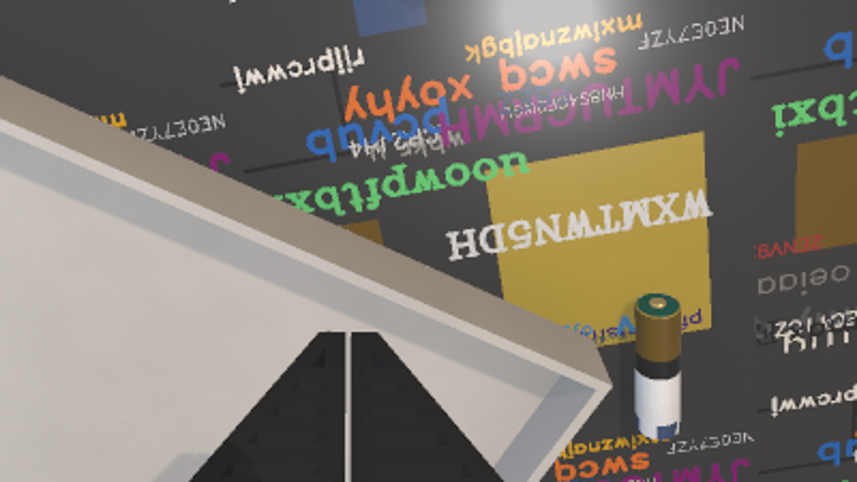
The in-plane displacement between the gripper axis and the battery amounts to 0.100 meters right and 0.095 meters down.
The in-plane displacement between the gripper axis and the point at (830, 41) amounts to 0.140 meters right and 0.009 meters up.
Distance from the fingertips to the tray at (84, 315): 0.172 meters.
To reach the point at (61, 292), the hand has to go left.
The forward distance from the fingertips along the gripper's pointing direction to the point at (830, 41) is 0.130 meters.
